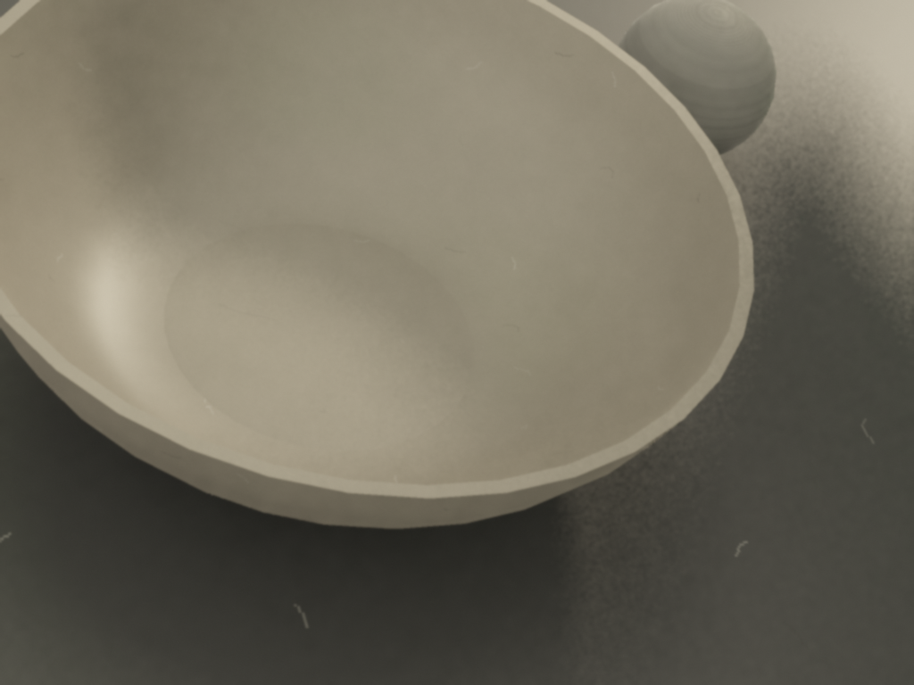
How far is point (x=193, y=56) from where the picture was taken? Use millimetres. 495
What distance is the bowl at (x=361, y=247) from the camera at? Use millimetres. 495
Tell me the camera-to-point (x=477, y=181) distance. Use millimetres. 505
